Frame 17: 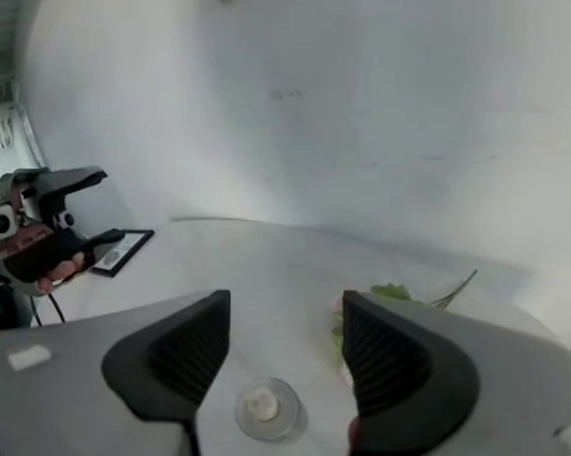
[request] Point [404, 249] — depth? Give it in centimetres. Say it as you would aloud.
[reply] forty-seven centimetres
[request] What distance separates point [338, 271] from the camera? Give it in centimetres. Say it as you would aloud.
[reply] forty-three centimetres
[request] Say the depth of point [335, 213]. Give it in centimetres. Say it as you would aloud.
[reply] forty-nine centimetres
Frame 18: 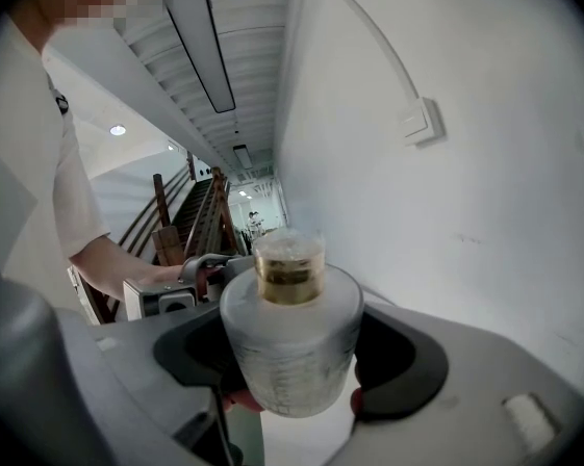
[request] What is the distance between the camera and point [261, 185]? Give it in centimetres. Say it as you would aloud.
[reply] four hundred seventy-seven centimetres
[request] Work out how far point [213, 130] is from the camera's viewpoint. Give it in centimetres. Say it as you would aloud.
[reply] one hundred ninety-four centimetres
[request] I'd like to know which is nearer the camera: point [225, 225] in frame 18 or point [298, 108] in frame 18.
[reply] point [298, 108] in frame 18
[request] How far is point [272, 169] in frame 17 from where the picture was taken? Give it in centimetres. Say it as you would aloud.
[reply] forty-nine centimetres
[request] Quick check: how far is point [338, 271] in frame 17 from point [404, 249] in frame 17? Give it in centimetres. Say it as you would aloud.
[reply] seventeen centimetres
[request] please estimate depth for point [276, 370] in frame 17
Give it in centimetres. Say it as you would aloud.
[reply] thirty centimetres
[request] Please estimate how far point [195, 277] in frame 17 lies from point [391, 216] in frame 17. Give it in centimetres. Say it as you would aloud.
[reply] forty-four centimetres
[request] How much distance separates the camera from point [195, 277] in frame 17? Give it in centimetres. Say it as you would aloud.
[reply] forty-nine centimetres
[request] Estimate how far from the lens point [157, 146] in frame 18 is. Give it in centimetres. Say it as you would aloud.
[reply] four hundred seventeen centimetres
